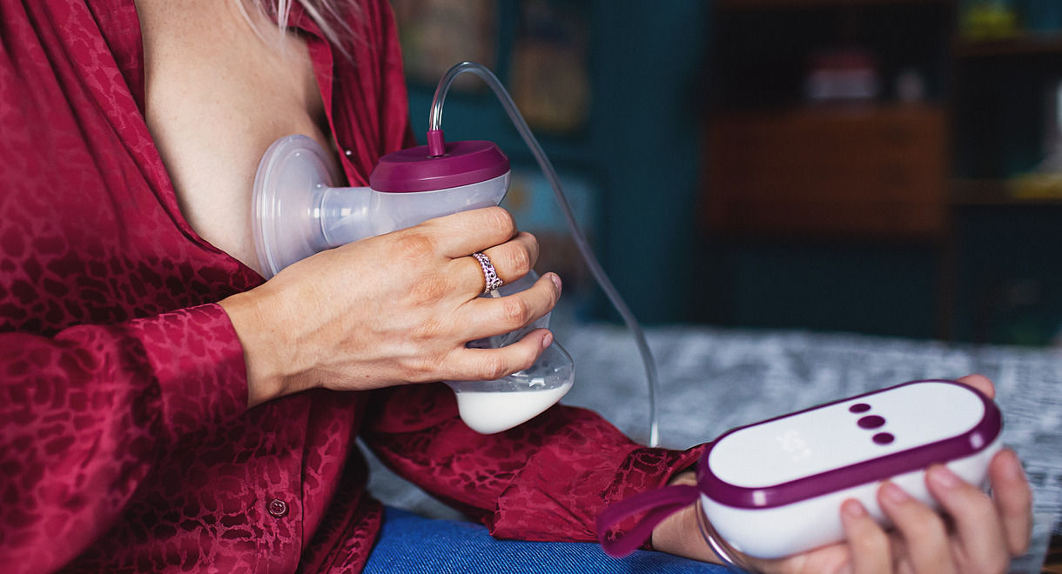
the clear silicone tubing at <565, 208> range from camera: 67 cm
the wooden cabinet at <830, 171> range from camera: 226 cm
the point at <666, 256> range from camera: 243 cm
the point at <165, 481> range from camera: 53 cm
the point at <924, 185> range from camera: 218 cm
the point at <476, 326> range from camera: 53 cm
